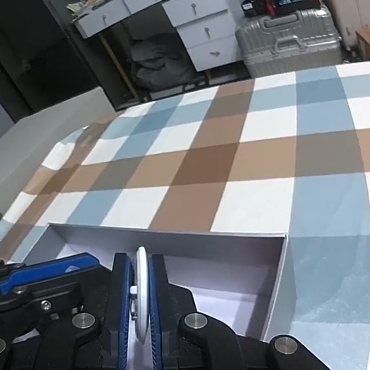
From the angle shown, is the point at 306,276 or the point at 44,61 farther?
the point at 44,61

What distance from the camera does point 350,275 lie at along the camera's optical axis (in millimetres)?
157

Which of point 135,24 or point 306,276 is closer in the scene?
point 306,276

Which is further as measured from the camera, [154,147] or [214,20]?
[214,20]

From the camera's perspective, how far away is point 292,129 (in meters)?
0.293

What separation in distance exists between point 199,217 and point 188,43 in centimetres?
154.7

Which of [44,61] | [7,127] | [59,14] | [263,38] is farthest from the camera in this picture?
[7,127]

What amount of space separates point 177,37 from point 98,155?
1667 millimetres

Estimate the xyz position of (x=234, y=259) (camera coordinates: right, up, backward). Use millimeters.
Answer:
(28, -40, -153)

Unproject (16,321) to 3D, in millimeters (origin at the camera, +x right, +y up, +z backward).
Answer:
(-65, -55, -93)

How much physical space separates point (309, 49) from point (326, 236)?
1.208 meters

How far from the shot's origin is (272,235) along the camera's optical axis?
0.425 feet

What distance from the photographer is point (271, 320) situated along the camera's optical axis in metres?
0.101

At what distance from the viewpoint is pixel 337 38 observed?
1.048m

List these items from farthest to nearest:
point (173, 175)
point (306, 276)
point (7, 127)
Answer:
1. point (7, 127)
2. point (173, 175)
3. point (306, 276)

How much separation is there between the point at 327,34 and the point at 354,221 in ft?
3.974

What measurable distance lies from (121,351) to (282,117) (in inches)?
12.03

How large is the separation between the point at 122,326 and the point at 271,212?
173mm

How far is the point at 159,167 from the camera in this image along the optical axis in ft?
1.120

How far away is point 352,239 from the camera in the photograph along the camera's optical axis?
0.174 m

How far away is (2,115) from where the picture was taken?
2536 millimetres

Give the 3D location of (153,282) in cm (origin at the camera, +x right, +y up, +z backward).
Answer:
(-1.1, -3.5, -10.0)

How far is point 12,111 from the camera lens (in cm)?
248.0
